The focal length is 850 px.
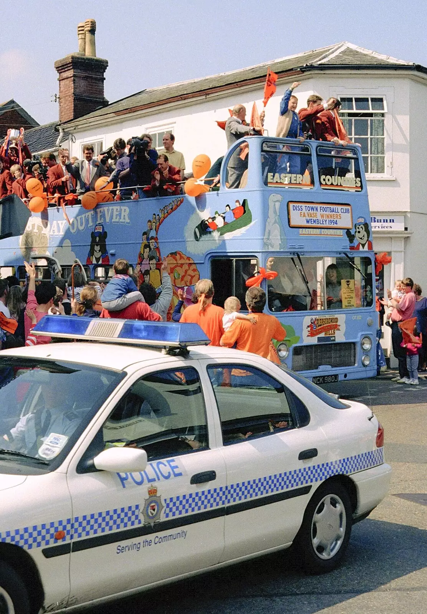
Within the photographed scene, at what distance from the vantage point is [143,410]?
182 inches

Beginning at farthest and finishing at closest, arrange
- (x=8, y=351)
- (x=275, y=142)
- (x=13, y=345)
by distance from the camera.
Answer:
(x=275, y=142) > (x=13, y=345) > (x=8, y=351)

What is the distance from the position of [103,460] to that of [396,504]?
13.2 ft

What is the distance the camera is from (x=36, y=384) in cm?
480

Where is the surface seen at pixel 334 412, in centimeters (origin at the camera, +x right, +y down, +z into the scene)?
(82, 72, 575)

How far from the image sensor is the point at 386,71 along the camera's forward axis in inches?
828

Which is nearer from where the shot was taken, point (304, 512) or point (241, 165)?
point (304, 512)

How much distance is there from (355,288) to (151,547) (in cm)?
937

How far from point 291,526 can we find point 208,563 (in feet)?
2.29

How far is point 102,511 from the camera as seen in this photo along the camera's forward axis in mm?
4195

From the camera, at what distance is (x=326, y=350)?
1293cm

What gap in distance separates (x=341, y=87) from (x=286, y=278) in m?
10.3

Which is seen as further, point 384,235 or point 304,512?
point 384,235

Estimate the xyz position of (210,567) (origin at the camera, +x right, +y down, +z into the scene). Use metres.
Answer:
(-0.02, 1.48, 4.80)

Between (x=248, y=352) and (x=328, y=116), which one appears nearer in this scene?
(x=248, y=352)

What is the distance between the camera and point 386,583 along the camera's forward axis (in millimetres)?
5414

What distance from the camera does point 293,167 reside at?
12.6 m

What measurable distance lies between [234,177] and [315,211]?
133cm

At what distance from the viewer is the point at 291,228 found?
1238 cm

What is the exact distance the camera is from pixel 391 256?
842 inches

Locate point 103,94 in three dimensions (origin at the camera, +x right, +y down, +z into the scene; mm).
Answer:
(-3757, -7233, 28766)

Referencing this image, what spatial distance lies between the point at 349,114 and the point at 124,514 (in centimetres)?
1840

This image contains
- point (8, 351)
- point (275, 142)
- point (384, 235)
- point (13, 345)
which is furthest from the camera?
point (384, 235)
